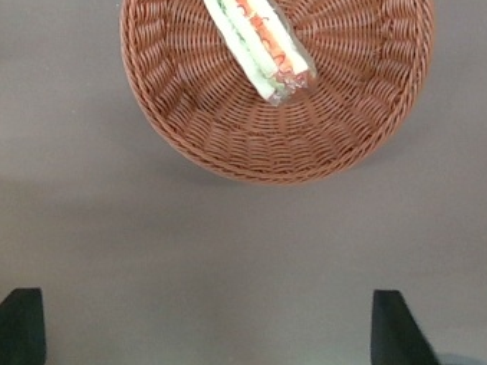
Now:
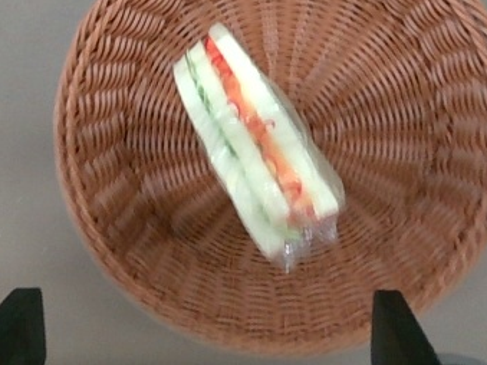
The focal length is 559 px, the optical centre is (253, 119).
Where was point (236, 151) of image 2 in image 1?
[243, 37]
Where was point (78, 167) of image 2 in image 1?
[136, 54]
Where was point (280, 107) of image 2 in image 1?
[272, 9]
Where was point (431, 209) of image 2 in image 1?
[378, 85]
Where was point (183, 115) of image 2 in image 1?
[206, 19]
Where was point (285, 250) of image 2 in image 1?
[274, 95]
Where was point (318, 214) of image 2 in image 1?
[295, 72]
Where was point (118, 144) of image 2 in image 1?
[160, 41]
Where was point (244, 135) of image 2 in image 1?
[248, 27]
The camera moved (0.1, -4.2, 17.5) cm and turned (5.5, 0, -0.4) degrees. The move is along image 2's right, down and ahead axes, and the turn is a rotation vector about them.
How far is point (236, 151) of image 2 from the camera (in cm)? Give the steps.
Match in image 1: (243, 37)
Lens distortion: small
Corrected for the turn = (243, 37) rotated by (-5.5, 0, 0.4) degrees = (243, 91)
Parallax in y = 91 - 151 = -60 px
Pixels from centre = 91 - 119 = -28 px
Depth = (focal length * move down - pixels from centre * move ahead) / parallax = (559 * (-4.2) - (-28) * 17.5) / (-60) = (-2347.8 - (-490)) / (-60) = -1857.8 / (-60) = 31.0 cm
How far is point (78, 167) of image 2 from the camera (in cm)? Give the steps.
Match in image 1: (136, 54)
Lens distortion: small
Corrected for the turn = (136, 54) rotated by (-5.5, 0, 0.4) degrees = (137, 107)
Parallax in y = 107 - 167 = -60 px
Pixels from centre = 107 - 119 = -12 px
Depth = (focal length * move down - pixels from centre * move ahead) / parallax = (559 * (-4.2) - (-12) * 17.5) / (-60) = (-2347.8 - (-210)) / (-60) = -2137.8 / (-60) = 35.6 cm
